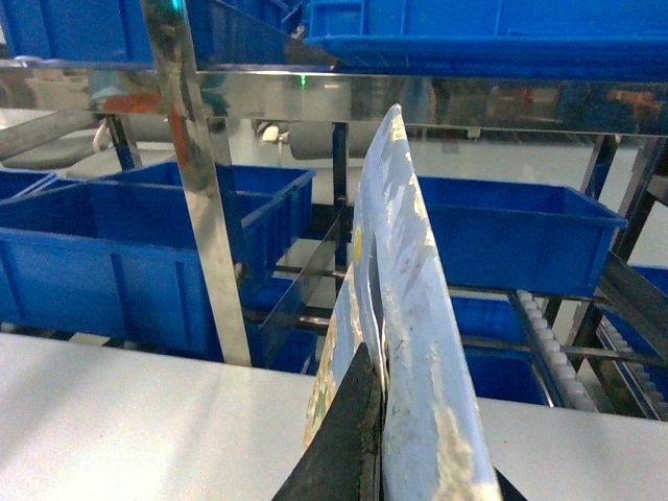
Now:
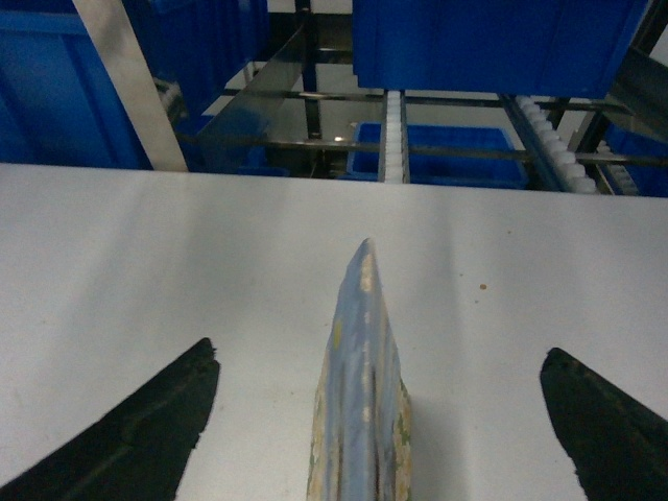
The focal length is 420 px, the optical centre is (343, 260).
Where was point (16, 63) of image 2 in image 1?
[136, 275]
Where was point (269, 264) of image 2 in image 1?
hidden
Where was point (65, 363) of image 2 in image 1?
out of view
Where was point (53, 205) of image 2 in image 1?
[146, 389]
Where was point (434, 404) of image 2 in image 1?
out of view
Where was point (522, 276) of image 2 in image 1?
[516, 485]
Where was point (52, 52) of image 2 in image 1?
[164, 271]
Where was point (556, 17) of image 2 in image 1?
[544, 234]
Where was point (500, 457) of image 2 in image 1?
out of view
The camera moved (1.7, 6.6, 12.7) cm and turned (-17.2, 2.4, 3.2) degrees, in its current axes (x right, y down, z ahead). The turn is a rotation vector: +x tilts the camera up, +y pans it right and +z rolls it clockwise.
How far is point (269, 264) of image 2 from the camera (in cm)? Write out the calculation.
Match in image 1: hidden, so can't triangulate
Estimated depth ≈ 33.7 cm
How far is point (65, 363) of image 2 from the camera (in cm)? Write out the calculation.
Match in image 1: out of view, so can't triangulate
Estimated depth ≈ 29.0 cm
